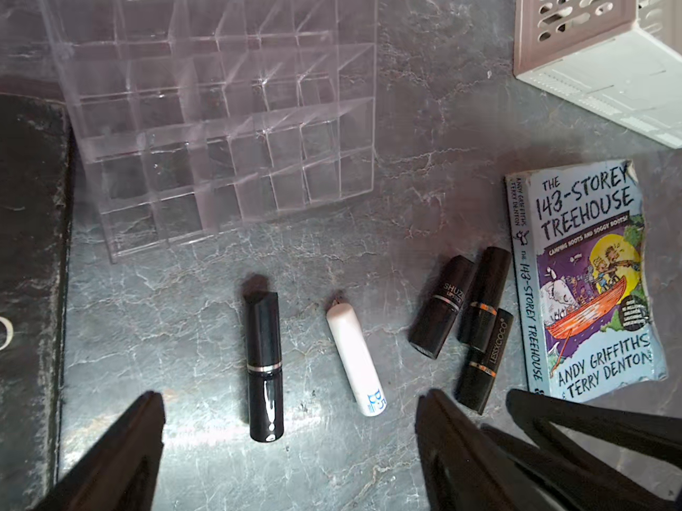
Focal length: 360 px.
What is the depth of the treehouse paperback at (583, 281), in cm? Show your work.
Actual size ≈ 19.7 cm
Endpoints: (566, 167), (600, 396)
Size in pixels = √((600 - 566)² + (396 - 167)²) = 232 px
Depth = focal length · actual size / size in pixels = 360 · 19.7 / 232 = 30.6 cm
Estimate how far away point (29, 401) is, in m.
0.152
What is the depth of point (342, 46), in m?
0.253
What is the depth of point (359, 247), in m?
0.253
